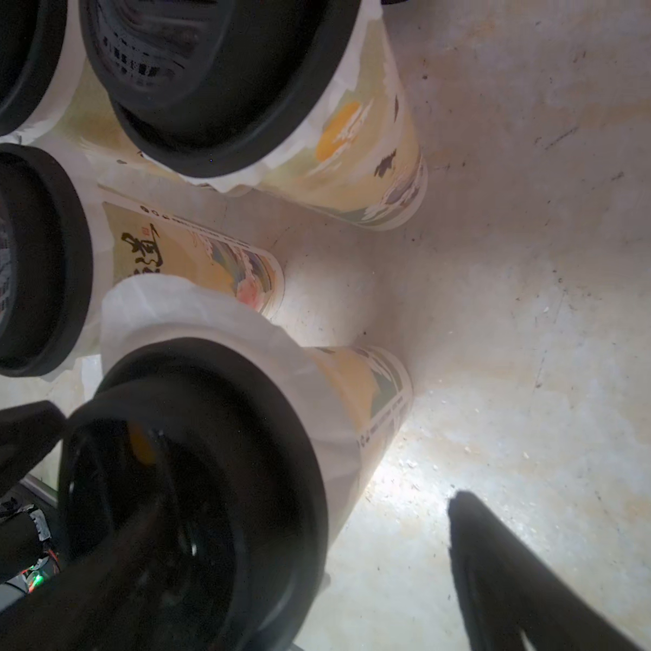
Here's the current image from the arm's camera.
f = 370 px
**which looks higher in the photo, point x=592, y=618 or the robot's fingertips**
The robot's fingertips

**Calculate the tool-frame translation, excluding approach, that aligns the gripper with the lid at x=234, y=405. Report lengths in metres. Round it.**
Left by 0.02 metres, then up by 0.03 metres

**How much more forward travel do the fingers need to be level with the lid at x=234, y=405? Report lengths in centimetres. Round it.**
~1 centimetre

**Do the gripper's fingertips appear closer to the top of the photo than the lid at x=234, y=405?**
No

